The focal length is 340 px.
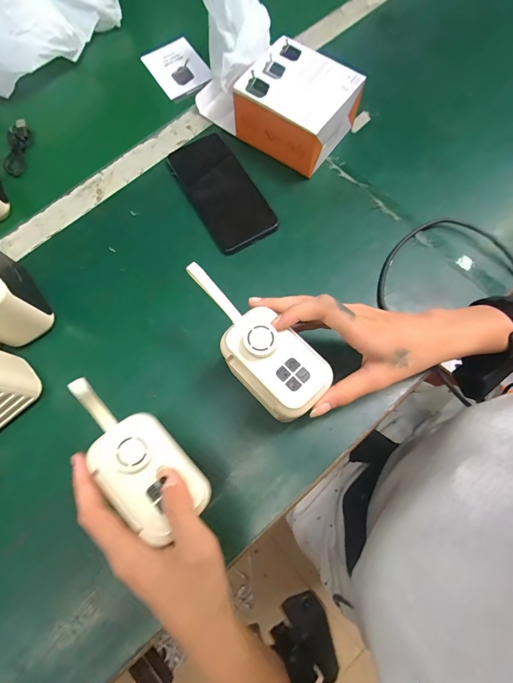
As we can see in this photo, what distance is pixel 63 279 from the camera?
0.377 metres

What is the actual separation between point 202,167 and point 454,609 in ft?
1.496

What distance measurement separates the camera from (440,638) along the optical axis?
18.1cm

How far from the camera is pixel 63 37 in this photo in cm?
43.9

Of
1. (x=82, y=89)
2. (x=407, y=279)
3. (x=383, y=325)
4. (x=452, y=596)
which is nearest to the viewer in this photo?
(x=452, y=596)

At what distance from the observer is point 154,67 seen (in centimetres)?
47.4

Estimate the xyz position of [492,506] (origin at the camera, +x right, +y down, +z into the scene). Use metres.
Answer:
(0.139, 0.097, 0.200)

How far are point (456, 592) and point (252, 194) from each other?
1.289 feet

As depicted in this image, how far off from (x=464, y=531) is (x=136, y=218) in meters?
0.421

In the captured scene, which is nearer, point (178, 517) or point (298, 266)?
point (178, 517)

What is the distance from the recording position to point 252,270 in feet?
1.285

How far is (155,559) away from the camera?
22.0cm

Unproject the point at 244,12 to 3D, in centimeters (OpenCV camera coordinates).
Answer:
(-1.2, -35.7, 36.7)

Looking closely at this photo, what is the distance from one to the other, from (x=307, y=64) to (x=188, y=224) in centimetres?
22.0

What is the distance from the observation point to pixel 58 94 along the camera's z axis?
523 millimetres

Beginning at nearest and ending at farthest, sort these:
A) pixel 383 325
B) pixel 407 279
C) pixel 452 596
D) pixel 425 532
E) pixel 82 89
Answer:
pixel 452 596
pixel 425 532
pixel 383 325
pixel 407 279
pixel 82 89

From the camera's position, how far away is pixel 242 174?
0.402 metres

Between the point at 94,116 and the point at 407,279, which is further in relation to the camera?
the point at 94,116

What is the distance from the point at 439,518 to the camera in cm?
21.7

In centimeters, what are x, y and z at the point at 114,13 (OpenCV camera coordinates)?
(-19.9, -46.3, 47.8)

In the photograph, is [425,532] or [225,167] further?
[225,167]

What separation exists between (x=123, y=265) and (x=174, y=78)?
11.36 inches

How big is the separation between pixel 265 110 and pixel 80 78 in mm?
362
